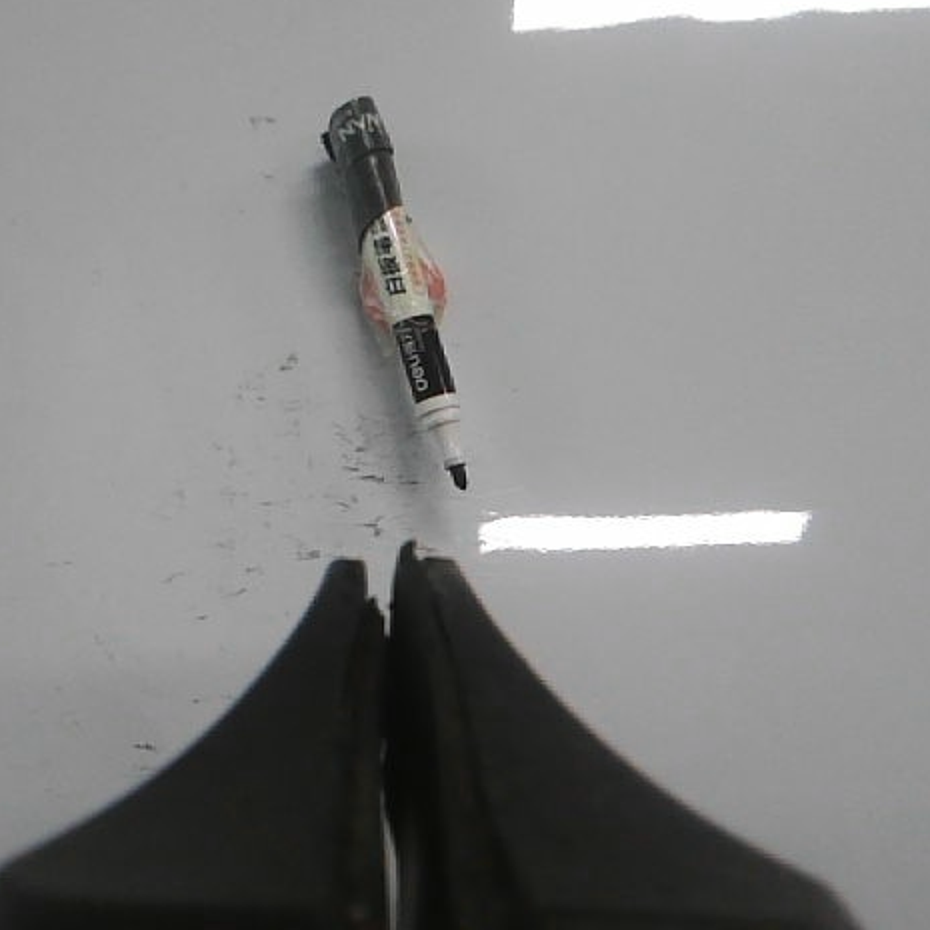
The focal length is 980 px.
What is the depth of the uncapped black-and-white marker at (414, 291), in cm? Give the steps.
Actual size ≈ 2.9 cm
Opposite edges: (364, 311), (443, 281)
Size in pixels = √((443 − 364)² + (311 − 281)²) = 85 px
Depth = focal length × actual size ÷ size in pixels = 980 × 2.9 ÷ 85 = 33.4 cm
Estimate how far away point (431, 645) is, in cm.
10.0
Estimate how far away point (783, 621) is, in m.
0.32
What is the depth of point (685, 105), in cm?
35.9
